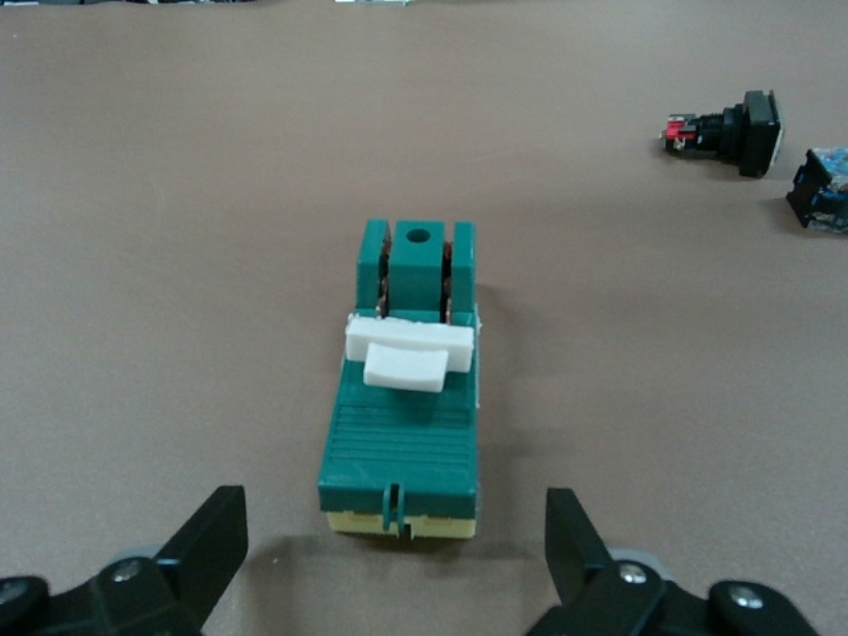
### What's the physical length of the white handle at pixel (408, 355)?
2.3 cm

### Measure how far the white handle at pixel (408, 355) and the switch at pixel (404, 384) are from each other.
1.0 cm

